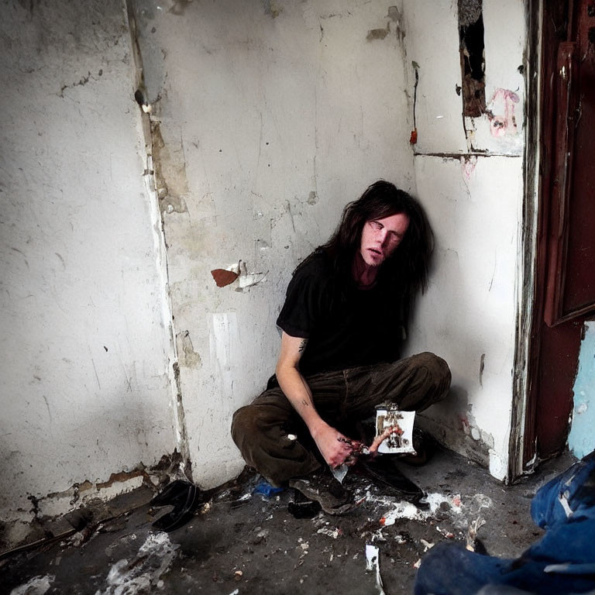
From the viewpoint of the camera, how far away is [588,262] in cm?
232

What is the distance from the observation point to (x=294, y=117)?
2.40 meters

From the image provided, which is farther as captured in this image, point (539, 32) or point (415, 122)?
point (415, 122)

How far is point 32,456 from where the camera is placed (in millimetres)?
2291

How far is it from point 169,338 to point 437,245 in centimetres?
127

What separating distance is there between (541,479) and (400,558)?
811 mm

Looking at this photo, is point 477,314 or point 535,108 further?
point 477,314

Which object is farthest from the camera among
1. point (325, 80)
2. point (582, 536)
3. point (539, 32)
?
point (325, 80)

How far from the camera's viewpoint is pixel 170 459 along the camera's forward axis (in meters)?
2.62

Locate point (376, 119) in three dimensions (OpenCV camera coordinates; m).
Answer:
(0.36, -0.80, 2.58)

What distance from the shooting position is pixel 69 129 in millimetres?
2066

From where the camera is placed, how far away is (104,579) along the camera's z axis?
7.17 feet

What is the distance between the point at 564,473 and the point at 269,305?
140cm

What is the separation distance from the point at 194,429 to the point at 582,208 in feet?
6.07

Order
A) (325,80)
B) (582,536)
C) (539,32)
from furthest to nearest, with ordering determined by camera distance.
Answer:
(325,80) > (539,32) > (582,536)

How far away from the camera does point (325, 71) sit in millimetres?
2422

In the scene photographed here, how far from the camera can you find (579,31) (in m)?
2.01

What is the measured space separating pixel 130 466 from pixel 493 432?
1.63 metres

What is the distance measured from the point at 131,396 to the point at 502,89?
1.91m

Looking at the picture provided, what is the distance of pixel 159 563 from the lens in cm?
224

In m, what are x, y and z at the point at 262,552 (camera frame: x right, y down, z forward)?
(-0.14, 1.02, 2.28)

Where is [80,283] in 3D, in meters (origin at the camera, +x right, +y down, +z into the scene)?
(-0.84, -0.06, 2.21)
